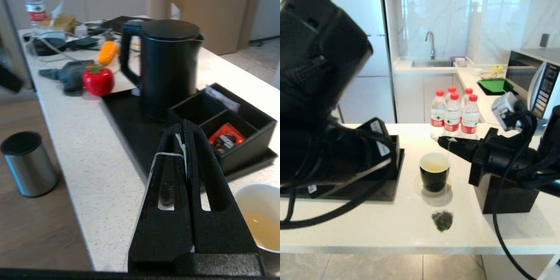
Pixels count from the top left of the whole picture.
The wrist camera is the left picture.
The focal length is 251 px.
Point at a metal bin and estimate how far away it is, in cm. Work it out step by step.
Location: (27, 163)
Edges: (15, 133), (44, 195)
Size in the image = sqrt((44 - 15)**2 + (195 - 133)**2) = 68 px
Physical size ~ 39.2 cm
Distance = focal length * physical size / size in the image = 251 * 39.2 / 68 = 144.7 cm
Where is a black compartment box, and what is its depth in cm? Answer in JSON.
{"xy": [223, 132], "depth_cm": 46.7}
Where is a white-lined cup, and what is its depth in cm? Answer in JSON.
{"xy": [275, 219], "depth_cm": 31.2}
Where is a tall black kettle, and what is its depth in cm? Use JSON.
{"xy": [167, 66], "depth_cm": 50.3}
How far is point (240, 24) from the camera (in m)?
2.937
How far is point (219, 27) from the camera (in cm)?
285.8
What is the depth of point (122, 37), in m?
0.567
